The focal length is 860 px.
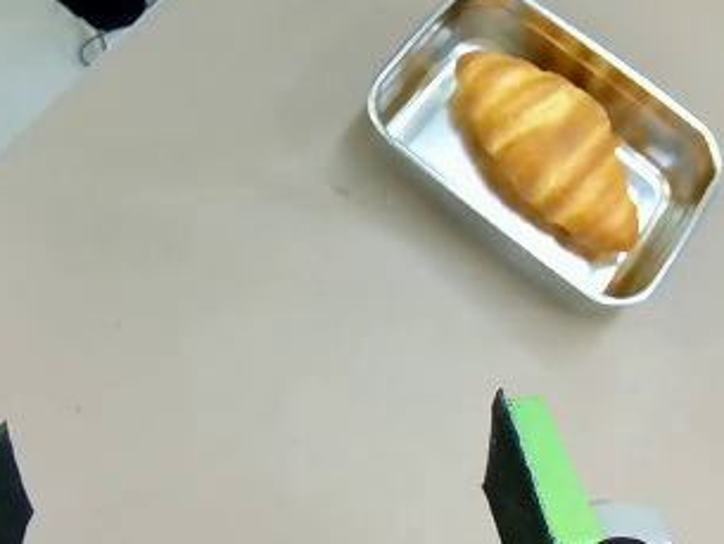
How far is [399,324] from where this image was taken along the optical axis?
47.5 centimetres

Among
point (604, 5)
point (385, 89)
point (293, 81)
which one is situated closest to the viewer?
point (385, 89)

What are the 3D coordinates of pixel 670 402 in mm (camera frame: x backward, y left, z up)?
(-478, -180, -78)

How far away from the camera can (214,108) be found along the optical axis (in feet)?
1.638

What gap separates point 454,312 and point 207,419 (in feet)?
0.482

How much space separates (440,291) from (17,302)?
23.7 centimetres

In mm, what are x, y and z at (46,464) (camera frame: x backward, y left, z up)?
(-434, 166, -106)

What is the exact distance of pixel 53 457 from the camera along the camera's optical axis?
1.429 ft

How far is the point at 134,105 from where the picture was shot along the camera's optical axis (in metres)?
0.495

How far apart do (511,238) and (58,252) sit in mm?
252

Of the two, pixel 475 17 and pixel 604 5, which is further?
pixel 604 5

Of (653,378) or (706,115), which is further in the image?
(706,115)

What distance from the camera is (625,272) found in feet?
1.600

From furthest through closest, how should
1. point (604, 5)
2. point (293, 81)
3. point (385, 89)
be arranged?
point (604, 5) > point (293, 81) > point (385, 89)

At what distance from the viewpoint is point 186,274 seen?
1.542 ft

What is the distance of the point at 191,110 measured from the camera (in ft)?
1.630

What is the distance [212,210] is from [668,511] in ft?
1.027

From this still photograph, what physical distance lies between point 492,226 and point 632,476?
162 millimetres

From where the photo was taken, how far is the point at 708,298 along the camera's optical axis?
19.62 inches

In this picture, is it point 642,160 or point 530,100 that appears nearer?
point 530,100

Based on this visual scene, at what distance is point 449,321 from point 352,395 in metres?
0.068

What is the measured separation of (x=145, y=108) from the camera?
495 mm

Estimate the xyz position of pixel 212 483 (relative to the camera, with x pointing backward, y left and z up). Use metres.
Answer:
(-0.441, 0.076, -0.112)
